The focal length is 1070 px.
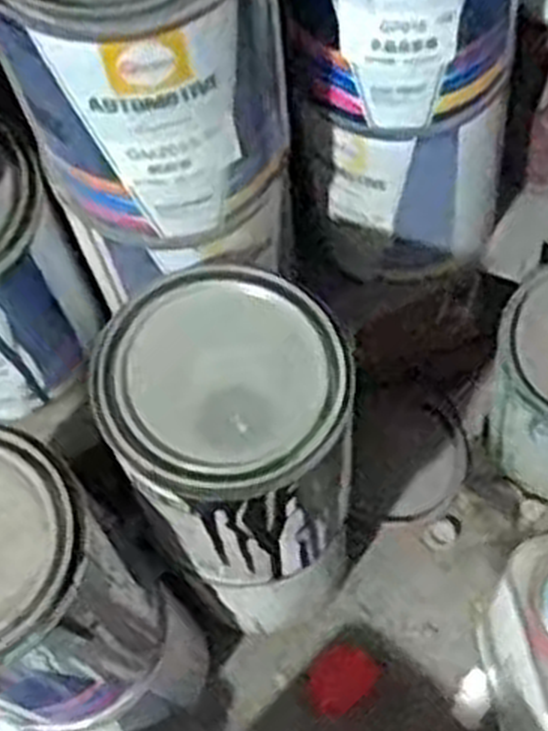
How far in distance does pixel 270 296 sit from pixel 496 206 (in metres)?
0.205

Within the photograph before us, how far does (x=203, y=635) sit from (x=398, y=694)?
130mm

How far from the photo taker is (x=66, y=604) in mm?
440

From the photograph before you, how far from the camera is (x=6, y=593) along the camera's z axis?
1.413 ft

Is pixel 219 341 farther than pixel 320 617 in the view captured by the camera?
No

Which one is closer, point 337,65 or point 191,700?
point 337,65

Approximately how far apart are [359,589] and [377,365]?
146mm

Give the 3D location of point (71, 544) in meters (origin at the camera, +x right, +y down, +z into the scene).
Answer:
(-0.082, 0.073, 0.441)

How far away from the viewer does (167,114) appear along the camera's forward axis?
421mm

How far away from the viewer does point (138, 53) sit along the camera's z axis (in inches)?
15.29

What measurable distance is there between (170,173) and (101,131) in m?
0.036

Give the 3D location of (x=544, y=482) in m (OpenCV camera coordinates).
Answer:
(0.174, 0.074, 0.677)

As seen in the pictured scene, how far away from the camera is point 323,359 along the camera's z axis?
0.463 meters

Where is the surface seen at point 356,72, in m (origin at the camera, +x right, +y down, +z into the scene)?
(0.037, -0.121, 0.485)

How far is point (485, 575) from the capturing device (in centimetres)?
67.1

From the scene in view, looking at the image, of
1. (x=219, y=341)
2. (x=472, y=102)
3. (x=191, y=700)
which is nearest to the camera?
(x=219, y=341)

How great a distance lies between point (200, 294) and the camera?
1.538 feet

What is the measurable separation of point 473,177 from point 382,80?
99 millimetres

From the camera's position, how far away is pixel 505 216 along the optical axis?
2.102 ft

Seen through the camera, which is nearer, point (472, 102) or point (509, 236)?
point (472, 102)

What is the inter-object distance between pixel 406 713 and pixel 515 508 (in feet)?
0.495

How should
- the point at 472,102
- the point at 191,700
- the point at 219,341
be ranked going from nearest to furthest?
the point at 219,341 < the point at 472,102 < the point at 191,700

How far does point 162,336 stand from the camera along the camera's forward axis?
18.19 inches
